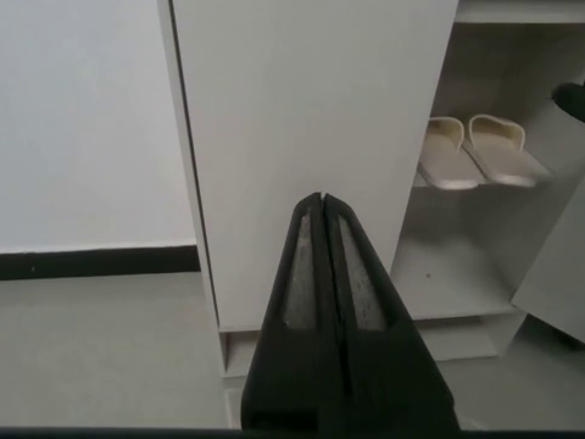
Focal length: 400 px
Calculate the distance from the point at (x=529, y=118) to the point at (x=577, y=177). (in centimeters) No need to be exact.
14 centimetres

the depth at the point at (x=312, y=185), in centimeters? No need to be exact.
46 centimetres

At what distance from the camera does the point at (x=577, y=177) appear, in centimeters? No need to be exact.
54 centimetres

